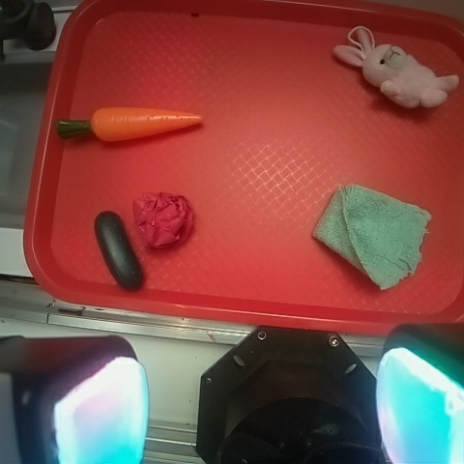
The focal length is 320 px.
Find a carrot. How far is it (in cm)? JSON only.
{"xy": [142, 123], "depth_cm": 27.4}
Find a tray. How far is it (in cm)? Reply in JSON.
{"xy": [268, 300], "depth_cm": 28.1}
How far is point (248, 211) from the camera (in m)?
0.286
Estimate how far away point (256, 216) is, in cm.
28.6
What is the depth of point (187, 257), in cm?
28.5
